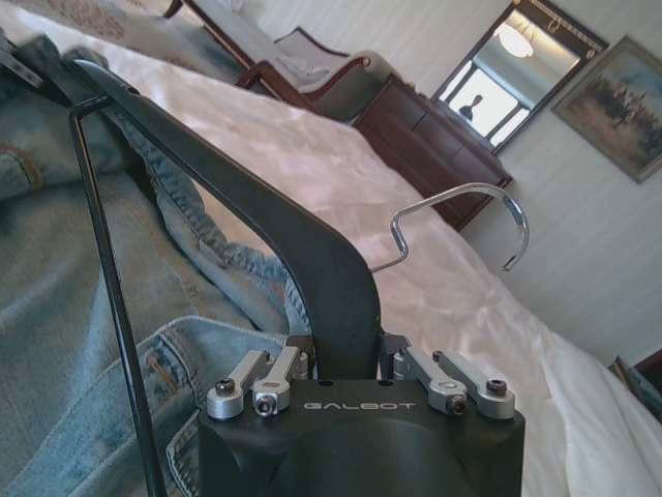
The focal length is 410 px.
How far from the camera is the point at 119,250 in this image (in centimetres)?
35.5

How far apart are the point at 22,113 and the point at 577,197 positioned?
11.218 ft

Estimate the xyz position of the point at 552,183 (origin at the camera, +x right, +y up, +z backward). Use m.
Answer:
(1.727, 0.506, -3.060)

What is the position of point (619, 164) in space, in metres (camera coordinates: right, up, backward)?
(2.087, 0.613, -2.855)

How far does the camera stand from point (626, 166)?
283.8 cm

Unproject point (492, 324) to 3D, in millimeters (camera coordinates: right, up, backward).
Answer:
(423, -188, -1022)

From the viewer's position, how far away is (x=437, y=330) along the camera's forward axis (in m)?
0.74

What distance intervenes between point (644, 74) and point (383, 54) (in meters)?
1.89

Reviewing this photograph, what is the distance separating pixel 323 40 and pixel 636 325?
3467mm

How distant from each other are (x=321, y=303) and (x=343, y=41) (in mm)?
3899

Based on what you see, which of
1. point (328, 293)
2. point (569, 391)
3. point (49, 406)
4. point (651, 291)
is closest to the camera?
point (328, 293)

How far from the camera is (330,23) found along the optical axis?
363.7cm

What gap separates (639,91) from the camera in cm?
274.2

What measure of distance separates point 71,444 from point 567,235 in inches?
136.67

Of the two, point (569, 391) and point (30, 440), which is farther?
point (569, 391)

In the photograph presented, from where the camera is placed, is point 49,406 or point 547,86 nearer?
point 49,406

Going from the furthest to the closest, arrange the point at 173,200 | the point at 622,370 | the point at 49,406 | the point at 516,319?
the point at 622,370, the point at 516,319, the point at 173,200, the point at 49,406

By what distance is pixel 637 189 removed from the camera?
2.83m

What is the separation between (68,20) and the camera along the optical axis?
2222 millimetres

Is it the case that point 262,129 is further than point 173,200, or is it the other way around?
point 262,129

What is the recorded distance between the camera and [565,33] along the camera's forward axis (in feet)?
9.34

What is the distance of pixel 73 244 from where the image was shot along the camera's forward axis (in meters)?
0.35

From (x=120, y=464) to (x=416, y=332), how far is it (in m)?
0.51
